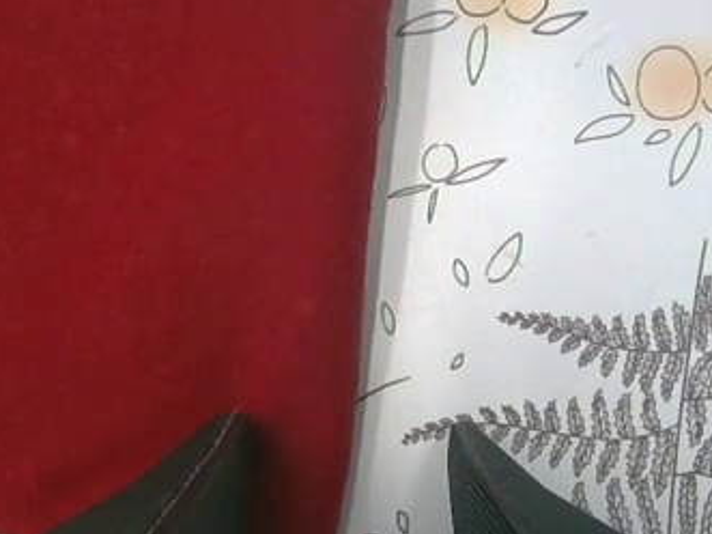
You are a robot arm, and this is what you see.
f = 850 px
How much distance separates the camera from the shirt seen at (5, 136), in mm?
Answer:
158 mm
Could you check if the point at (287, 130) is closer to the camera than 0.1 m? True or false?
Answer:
false
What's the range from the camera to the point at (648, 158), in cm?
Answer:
14.9 cm
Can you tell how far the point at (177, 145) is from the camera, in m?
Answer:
0.154 m
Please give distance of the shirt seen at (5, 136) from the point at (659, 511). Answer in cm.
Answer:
13.7 cm
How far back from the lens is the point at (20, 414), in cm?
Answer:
15.5 cm
